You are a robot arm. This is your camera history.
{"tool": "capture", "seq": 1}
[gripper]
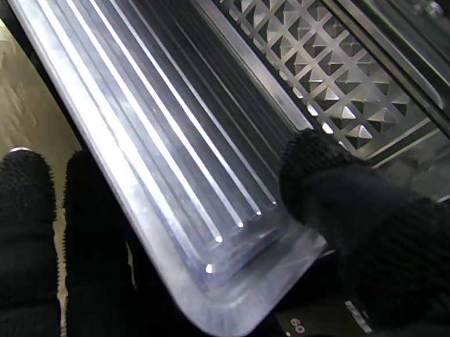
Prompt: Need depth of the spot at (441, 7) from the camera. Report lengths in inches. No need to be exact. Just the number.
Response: 4

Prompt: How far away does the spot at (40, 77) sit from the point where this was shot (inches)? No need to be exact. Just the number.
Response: 8

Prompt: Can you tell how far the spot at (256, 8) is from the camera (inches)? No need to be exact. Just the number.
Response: 11

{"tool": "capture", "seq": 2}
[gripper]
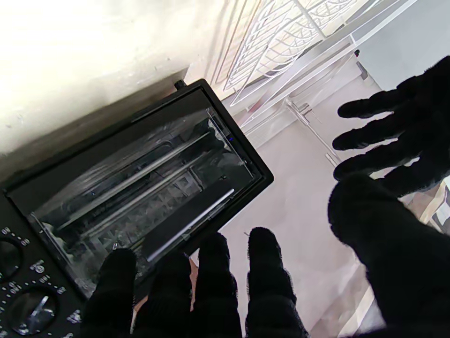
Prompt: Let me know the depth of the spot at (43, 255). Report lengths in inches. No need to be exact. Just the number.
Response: 9

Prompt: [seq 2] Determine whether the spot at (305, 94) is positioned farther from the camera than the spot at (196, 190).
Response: Yes

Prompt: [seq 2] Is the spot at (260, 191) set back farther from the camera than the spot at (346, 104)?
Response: Yes

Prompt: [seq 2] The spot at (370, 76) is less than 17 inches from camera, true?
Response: No

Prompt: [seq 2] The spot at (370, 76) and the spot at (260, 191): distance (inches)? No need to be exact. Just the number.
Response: 34

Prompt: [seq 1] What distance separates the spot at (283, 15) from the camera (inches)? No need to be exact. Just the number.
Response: 11

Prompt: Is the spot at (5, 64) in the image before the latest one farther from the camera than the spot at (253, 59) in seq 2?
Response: No

